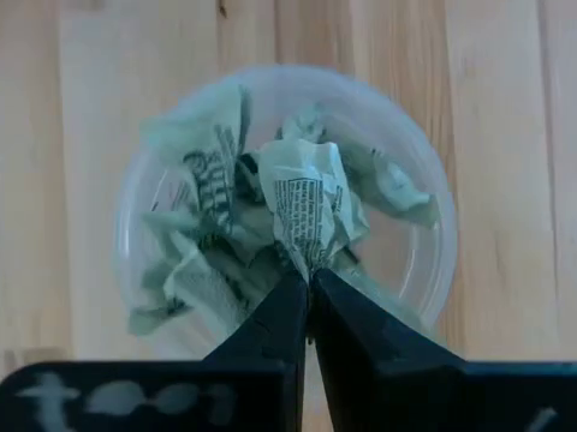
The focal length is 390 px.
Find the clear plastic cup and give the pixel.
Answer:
(418, 275)

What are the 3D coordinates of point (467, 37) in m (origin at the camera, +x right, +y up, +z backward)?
(0.082, 0.082, -0.181)

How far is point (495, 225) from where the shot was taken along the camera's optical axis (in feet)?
0.590

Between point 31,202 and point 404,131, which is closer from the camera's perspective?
point 404,131

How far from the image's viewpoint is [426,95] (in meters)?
0.179

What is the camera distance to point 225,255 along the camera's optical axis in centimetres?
11.3

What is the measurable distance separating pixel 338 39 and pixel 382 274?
0.108 m

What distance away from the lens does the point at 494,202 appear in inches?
7.09

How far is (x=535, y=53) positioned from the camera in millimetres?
183

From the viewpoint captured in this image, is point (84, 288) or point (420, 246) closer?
point (420, 246)

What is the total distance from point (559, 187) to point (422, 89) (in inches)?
3.08

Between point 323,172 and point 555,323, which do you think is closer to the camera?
point 323,172

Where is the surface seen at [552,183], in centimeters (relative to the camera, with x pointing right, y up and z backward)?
(12.2, 1.5, -18.2)

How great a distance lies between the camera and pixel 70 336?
166 mm

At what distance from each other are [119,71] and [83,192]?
2.21 inches

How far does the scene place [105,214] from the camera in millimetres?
168

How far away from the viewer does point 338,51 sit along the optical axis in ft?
0.580

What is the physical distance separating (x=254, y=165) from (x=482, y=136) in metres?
0.122
